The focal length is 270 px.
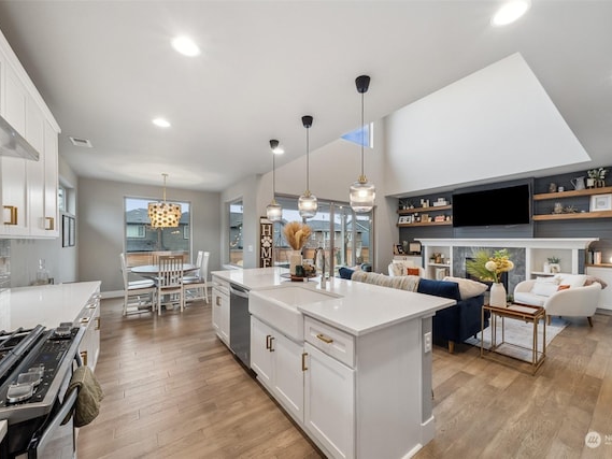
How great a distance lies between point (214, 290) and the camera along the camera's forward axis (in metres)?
3.59

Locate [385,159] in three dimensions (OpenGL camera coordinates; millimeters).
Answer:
(2284, 1978, -7402)

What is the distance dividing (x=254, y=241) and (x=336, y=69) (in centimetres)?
373

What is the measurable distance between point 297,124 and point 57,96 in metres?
2.19

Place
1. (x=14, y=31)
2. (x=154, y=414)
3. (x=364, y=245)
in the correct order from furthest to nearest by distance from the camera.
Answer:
(x=364, y=245)
(x=154, y=414)
(x=14, y=31)

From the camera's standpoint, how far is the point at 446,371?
8.61 ft

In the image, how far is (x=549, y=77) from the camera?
6.72ft

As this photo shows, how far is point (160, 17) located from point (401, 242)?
7.53 meters

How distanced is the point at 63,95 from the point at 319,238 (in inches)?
186

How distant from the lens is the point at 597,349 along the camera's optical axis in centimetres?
299

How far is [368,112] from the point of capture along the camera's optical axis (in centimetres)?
267

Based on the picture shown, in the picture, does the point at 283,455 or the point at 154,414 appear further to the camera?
the point at 154,414

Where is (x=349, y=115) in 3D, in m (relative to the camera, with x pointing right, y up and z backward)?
(0.46, 1.20, -2.77)

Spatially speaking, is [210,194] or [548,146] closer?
[548,146]

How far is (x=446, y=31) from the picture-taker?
159 centimetres

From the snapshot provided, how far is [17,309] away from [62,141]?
101 inches

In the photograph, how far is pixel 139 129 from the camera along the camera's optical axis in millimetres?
3240

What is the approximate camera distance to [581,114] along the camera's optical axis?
2612mm

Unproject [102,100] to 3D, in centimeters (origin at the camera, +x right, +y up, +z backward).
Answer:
(-187, 120, -258)

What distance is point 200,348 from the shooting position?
334 cm

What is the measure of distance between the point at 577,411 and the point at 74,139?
19.4ft

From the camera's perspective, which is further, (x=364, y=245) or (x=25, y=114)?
(x=364, y=245)

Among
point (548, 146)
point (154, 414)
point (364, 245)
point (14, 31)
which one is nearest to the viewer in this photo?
point (14, 31)
